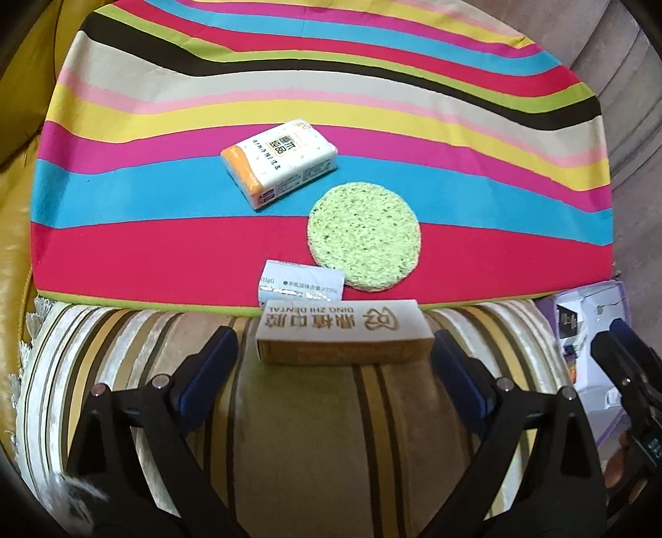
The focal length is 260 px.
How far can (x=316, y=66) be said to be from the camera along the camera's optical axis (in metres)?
0.275

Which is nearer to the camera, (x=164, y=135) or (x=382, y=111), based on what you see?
(x=164, y=135)

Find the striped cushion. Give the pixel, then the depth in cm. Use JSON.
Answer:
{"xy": [331, 124], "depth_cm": 22.2}

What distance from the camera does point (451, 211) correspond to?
202 millimetres

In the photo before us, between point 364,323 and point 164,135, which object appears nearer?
point 364,323

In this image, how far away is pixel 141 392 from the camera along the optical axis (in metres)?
0.056

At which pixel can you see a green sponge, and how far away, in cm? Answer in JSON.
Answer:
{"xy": [364, 236], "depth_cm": 16.3}

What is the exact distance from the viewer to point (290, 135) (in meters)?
0.172

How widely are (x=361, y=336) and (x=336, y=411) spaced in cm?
3.4

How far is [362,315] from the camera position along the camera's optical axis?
113mm

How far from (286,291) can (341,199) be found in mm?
77

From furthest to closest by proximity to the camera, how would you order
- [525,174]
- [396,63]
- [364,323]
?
1. [396,63]
2. [525,174]
3. [364,323]

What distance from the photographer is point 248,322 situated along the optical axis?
13.1 cm

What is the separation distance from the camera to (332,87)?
25.3cm

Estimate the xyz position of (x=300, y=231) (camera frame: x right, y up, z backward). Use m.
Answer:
(-0.023, 0.020, -0.175)

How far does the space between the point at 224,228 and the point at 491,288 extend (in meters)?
0.214

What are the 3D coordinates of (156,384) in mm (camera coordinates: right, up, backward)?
(-59, -41, -62)

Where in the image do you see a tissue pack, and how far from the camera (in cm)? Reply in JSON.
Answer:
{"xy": [279, 162], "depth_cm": 16.1}

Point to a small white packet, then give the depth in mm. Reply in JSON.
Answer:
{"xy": [301, 284], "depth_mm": 132}

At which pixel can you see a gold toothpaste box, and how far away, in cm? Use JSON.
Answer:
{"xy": [344, 337], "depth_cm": 10.2}

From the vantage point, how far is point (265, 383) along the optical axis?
3.77 inches
